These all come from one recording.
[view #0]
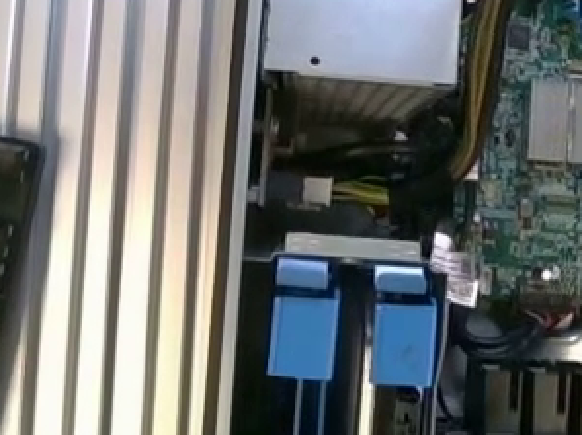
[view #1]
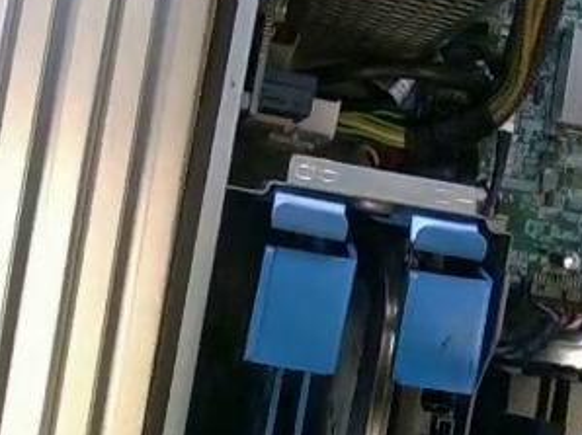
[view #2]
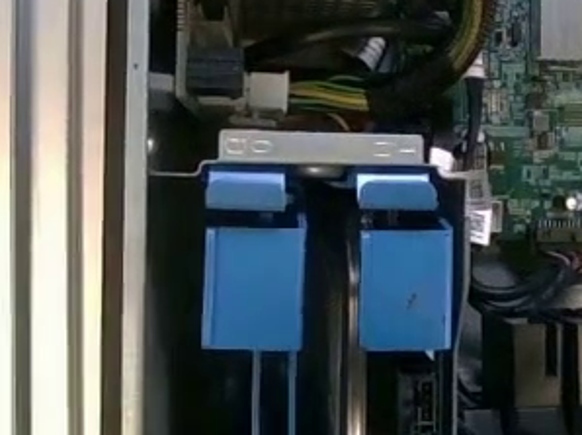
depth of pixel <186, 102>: 182 millimeters.
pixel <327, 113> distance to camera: 235 millimeters.
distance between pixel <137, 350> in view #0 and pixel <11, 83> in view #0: 154 millimeters.
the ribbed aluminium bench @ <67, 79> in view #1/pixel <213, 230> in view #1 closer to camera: Pixel <213, 230> in view #1.
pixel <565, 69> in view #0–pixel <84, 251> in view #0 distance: 265 millimeters.
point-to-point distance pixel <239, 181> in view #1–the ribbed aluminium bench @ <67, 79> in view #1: 165 millimeters.
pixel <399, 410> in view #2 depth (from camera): 172 millimeters.
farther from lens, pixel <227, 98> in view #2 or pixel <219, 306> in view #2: Pixel <227, 98> in view #2.
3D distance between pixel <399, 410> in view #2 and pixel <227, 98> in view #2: 85 millimeters.
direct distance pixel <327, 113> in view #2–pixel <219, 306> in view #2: 90 millimeters.
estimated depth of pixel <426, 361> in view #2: 173 millimeters.
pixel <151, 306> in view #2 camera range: 155 millimeters.
